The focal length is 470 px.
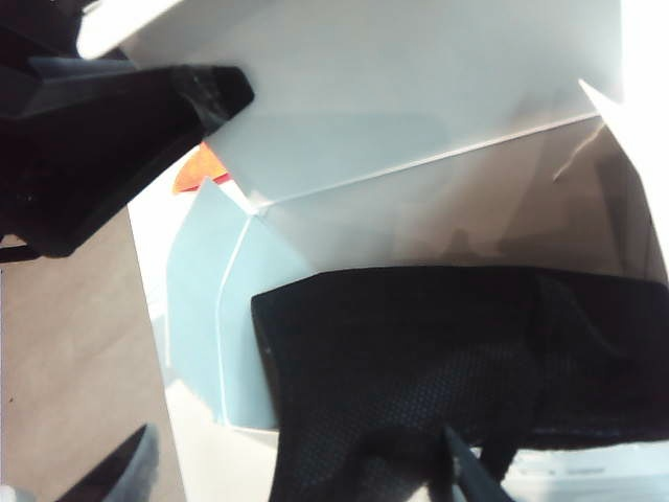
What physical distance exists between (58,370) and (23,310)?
515mm

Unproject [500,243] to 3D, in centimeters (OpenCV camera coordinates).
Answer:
(5.8, -0.2, 17.2)

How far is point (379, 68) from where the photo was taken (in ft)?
0.407

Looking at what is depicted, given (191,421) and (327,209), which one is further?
(191,421)

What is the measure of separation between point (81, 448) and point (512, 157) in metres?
1.629

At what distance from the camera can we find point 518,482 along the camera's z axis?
239 millimetres

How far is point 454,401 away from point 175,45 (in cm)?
11.5

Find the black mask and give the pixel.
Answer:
[418,356]

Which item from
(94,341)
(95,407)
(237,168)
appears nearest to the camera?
(237,168)

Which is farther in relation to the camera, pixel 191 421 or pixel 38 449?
pixel 38 449

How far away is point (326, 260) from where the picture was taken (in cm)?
19.1

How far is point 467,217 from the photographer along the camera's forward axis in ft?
0.542

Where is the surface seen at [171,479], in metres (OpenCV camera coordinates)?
(-0.429, 0.585, 1.216)

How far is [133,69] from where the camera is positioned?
0.417 ft

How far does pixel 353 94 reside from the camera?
131 mm

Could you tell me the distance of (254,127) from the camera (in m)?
0.142

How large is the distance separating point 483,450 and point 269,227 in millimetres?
103

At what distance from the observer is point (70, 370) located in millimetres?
1639
